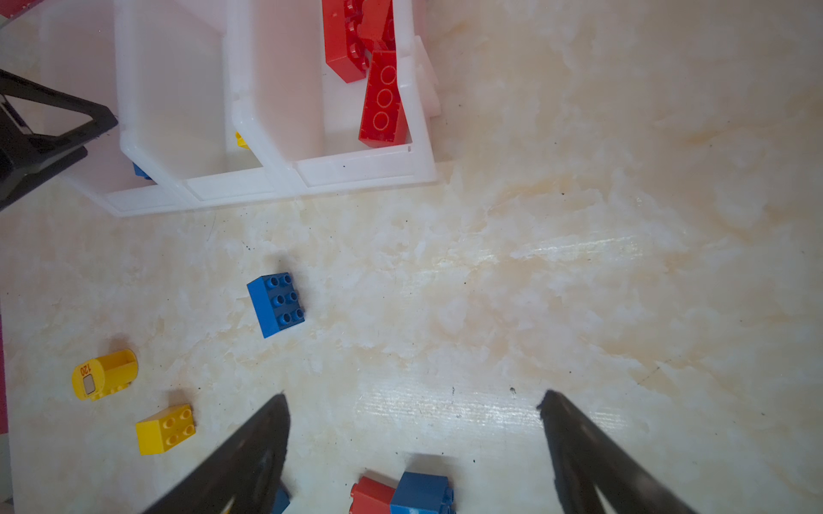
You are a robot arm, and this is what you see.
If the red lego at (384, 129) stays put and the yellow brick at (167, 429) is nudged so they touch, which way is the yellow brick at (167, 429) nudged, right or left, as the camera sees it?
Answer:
Right
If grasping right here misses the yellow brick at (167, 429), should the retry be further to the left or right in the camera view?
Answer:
Left
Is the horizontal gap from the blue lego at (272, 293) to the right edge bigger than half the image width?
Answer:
Yes
